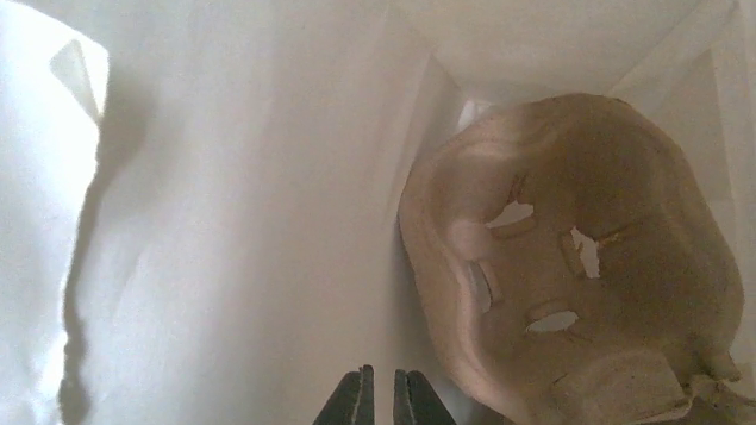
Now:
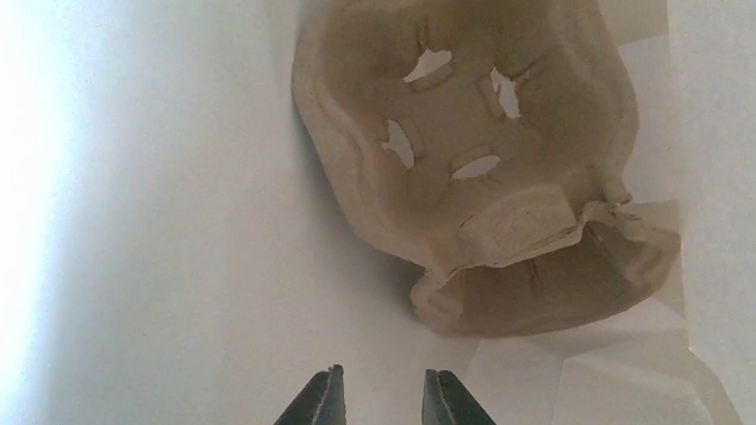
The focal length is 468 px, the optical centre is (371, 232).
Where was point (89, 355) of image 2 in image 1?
[240, 239]
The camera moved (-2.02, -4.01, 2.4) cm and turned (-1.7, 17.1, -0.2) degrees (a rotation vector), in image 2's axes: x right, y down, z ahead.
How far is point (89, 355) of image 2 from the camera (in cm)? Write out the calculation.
Same point in image 1: (240, 239)
Lens distortion: small
Without the rotation = (240, 239) rotated by (1.7, -17.1, 0.2) degrees = (70, 224)
Parallax in y = 224 − 355 = -131 px
Pixels from centre = 224 − 232 = -8 px
Depth = (focal length × move down − pixels from centre × move ahead) ÷ parallax = (468 × (-4.01) − (-8) × 2.4) ÷ (-131) = (-1876.68 − (-19.2)) ÷ (-131) = -1857.48 ÷ (-131) = 14.2 cm
